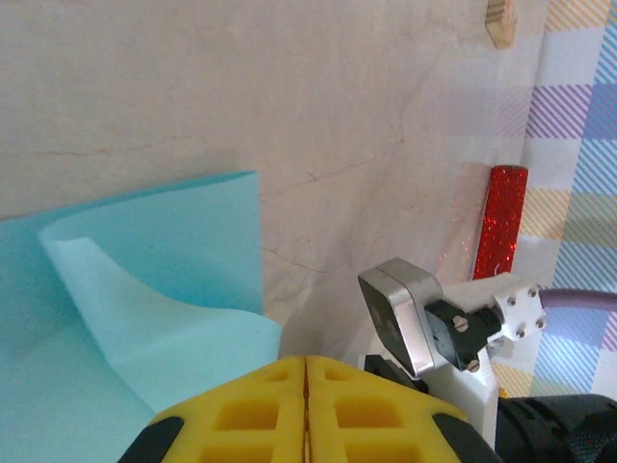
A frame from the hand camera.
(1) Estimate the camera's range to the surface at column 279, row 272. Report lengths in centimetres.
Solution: 16.8 cm.
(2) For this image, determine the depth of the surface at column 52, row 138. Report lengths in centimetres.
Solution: 9.0 cm.
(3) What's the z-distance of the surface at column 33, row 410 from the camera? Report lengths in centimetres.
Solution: 9.7 cm.
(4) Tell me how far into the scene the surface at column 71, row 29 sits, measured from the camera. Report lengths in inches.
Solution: 3.5 in.
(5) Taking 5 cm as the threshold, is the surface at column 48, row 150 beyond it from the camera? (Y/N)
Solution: Y.
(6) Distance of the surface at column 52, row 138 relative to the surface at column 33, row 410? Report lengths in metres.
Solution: 0.070 m.
